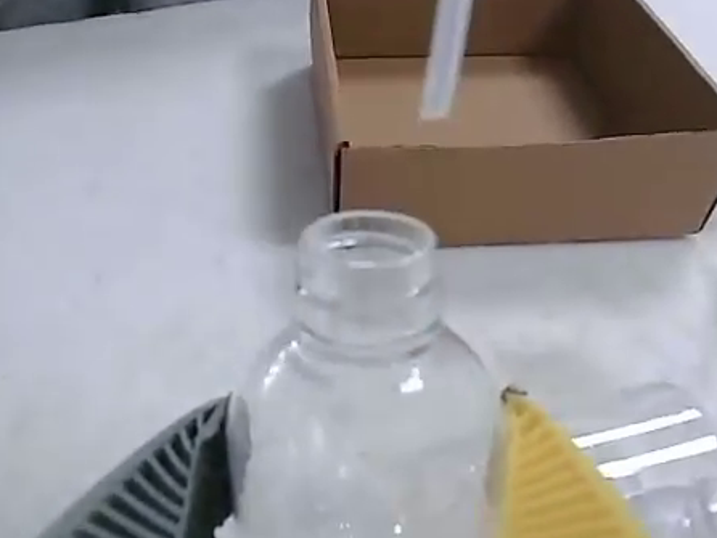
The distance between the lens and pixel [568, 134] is 0.37 m.
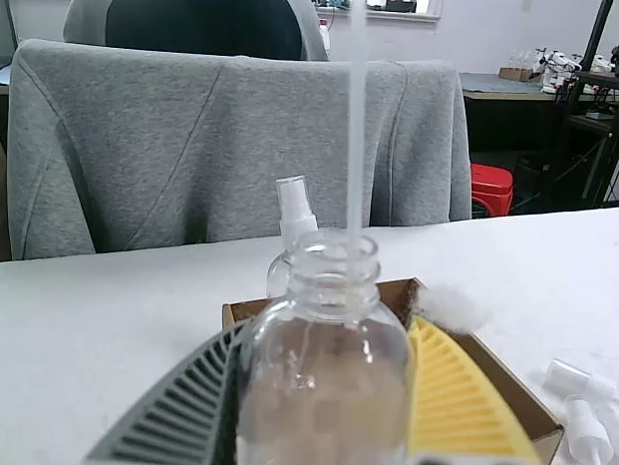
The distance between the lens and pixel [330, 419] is 0.10 m.
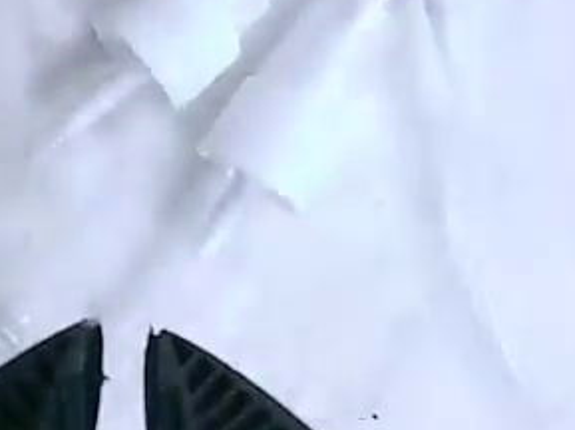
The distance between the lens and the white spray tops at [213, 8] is 0.18 m.
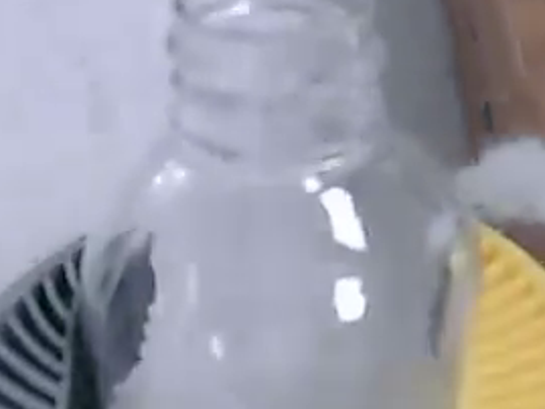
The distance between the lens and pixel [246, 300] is 0.12 m.
